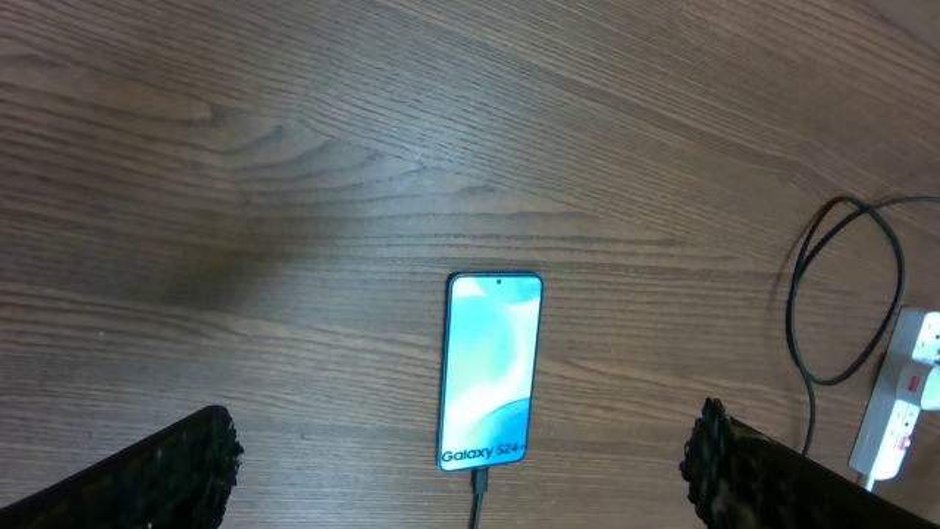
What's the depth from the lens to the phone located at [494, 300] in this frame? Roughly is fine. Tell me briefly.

Roughly 0.36 m.

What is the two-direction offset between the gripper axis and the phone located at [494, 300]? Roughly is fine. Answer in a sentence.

It's 0.02 m right and 0.11 m down in the gripper's frame.

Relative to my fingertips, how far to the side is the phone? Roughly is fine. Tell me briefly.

Just about 0.02 m right.

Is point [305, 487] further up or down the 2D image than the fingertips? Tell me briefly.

Point [305, 487] is further down in the 2D image.

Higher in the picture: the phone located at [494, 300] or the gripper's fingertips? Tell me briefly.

The phone located at [494, 300] is higher in the picture.

